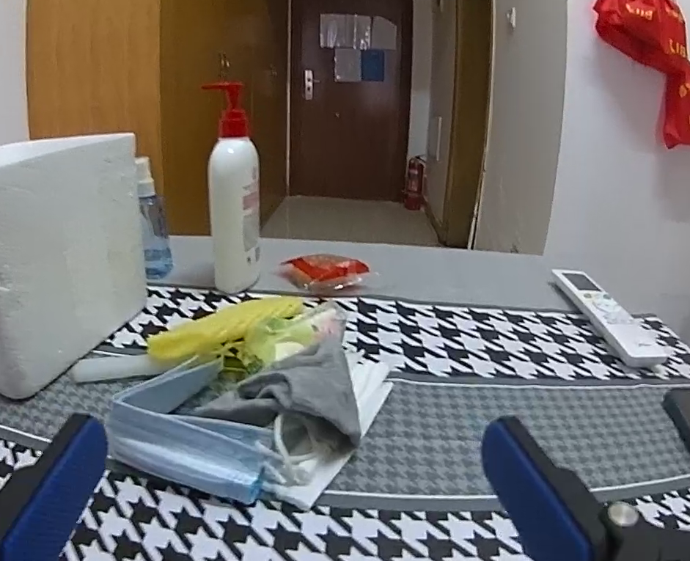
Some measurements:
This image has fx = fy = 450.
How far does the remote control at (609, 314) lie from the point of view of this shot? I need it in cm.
~38.1 cm
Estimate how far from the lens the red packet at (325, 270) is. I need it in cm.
~43.2 cm
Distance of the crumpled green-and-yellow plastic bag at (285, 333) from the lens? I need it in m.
~0.296 m
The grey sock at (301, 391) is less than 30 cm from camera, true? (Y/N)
Y
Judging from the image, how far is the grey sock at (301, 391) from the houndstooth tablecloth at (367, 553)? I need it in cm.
~8.6 cm
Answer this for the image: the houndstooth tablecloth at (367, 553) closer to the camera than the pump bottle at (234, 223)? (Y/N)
Y
